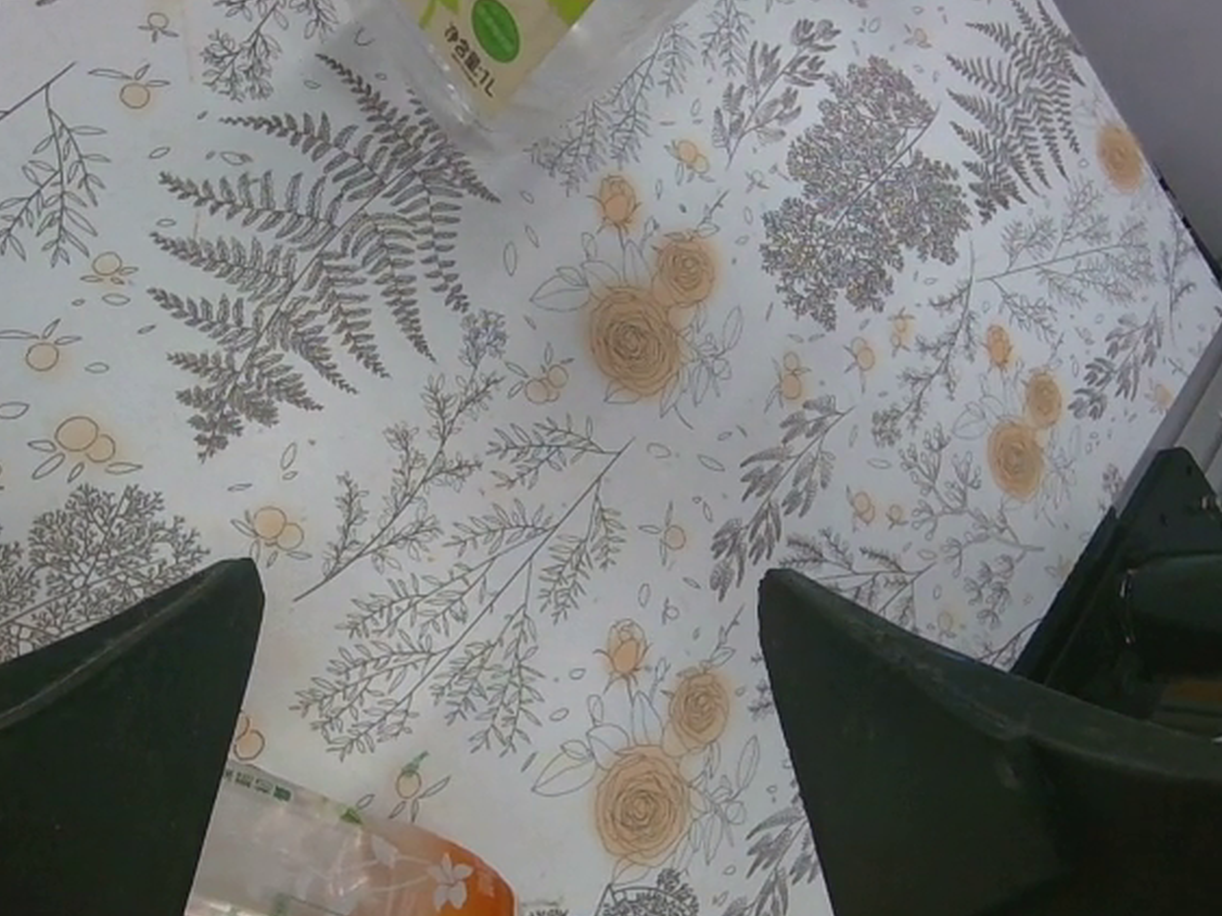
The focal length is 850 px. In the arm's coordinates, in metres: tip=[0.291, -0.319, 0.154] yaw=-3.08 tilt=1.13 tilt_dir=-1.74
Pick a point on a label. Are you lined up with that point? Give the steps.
Label: pixel (495, 14)
Going straight down, the gripper lands at: (327, 614)
Offset right in the picture ≈ 0.017 m
Offset up in the picture ≈ 0.158 m
Picture right, in the arm's axes = (cos(yaw), sin(yaw)) = (cos(-3.08), sin(-3.08)) = (-0.998, -0.062)
Picture up, in the arm's axes = (-sin(yaw), cos(yaw)) = (0.062, -0.998)
Move = offset right × picture right + offset up × picture up = 0.017 × (-0.998, -0.062) + 0.158 × (0.062, -0.998) = (-0.007, -0.159) m
Goal = tip + move = (0.291, -0.319) + (-0.007, -0.159) = (0.284, -0.478) m
Length of the move = √((-0.007)² + (-0.159)²) = 0.159 m
Lined up (within 0.02 m)? 0.159 ≥ 0.02, so no
